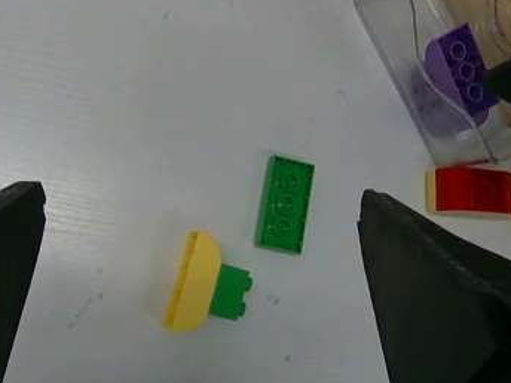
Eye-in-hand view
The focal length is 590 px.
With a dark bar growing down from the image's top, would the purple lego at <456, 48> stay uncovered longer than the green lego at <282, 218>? no
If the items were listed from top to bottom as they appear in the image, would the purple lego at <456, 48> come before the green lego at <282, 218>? yes
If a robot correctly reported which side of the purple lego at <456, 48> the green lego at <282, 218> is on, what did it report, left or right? left
